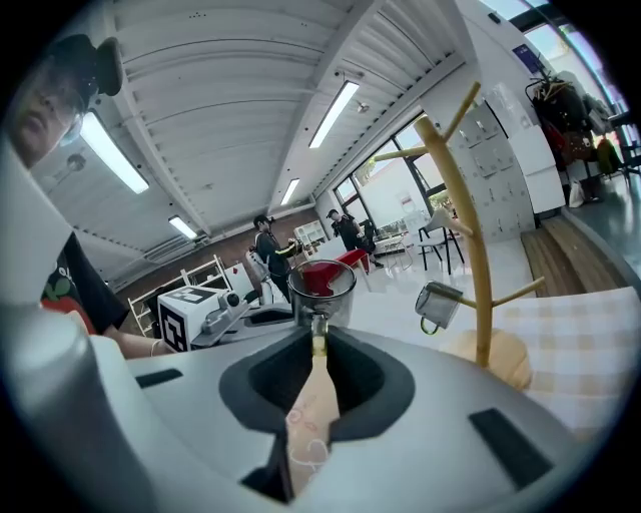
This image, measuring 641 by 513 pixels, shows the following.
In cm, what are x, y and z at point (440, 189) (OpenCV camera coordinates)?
(246.0, -129.4, 245.2)

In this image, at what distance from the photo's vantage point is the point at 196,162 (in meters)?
1.66

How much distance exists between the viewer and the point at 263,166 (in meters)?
2.62

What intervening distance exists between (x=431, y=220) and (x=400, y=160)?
71.92 inches

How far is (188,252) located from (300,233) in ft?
11.52

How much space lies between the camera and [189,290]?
0.17 m

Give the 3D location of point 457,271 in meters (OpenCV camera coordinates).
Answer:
(1.810, 0.228, 1.568)

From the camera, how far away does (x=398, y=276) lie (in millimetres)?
2449

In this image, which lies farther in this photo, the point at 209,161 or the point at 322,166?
the point at 322,166

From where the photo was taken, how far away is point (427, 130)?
10.5cm

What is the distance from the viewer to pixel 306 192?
4.76m

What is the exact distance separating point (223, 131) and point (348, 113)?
6.614ft

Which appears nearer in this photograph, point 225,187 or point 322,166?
point 225,187

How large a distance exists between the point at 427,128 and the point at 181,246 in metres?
4.98

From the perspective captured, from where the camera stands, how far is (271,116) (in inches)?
62.46

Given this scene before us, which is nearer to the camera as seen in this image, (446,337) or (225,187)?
(446,337)

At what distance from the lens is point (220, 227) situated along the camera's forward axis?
13.031ft

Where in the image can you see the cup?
(323, 290)
